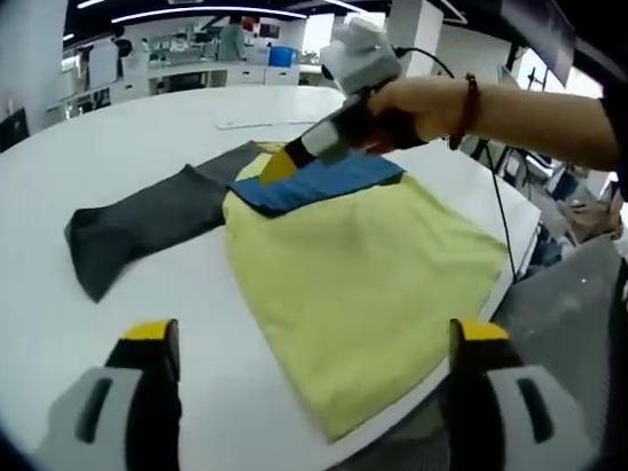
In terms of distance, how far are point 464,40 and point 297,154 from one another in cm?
571.4

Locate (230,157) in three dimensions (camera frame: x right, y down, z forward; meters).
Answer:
(-0.139, -0.129, 0.374)

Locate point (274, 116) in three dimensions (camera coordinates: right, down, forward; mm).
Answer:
(-107, -322, 594)

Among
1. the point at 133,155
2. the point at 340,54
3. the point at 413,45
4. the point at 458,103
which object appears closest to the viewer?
the point at 458,103

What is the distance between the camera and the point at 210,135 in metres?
0.448

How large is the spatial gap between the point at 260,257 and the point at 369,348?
132 mm

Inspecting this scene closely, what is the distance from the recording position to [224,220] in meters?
0.266

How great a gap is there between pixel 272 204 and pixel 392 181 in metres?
0.224

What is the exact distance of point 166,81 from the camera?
2251 mm

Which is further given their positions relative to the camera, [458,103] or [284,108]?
[284,108]

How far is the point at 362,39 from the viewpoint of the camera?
0.532ft

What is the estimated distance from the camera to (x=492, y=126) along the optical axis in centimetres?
14.8

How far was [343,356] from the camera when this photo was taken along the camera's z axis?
0.566 ft

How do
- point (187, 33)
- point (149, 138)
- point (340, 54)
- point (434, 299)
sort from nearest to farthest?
point (340, 54)
point (434, 299)
point (149, 138)
point (187, 33)

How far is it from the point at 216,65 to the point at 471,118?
2.686 m

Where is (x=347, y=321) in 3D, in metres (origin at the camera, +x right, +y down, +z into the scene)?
(0.029, 0.074, 0.198)

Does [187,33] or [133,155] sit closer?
[133,155]

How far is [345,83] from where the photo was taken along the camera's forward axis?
18.7cm

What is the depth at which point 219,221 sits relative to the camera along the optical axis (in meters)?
0.263

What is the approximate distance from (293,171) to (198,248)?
0.127 m

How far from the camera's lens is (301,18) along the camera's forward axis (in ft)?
16.343

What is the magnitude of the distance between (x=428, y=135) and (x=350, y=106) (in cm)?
7.9

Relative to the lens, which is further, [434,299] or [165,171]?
[165,171]
